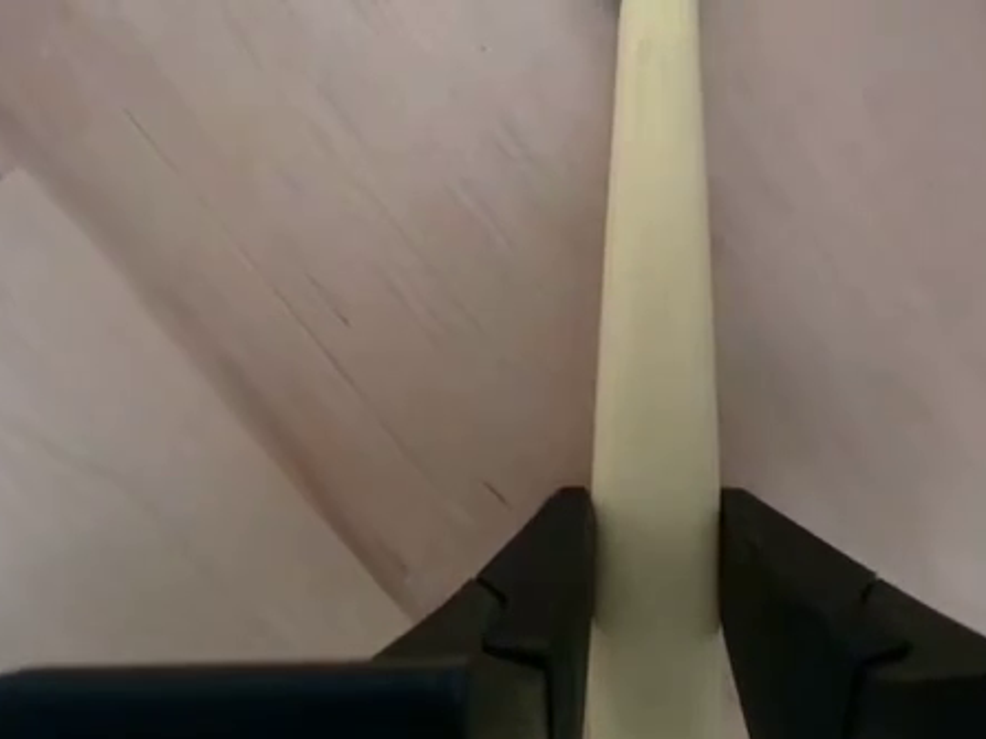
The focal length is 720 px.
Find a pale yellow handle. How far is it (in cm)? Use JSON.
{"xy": [656, 671], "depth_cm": 9.5}
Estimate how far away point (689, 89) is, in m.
0.097
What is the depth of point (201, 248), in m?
0.104
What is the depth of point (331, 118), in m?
0.102
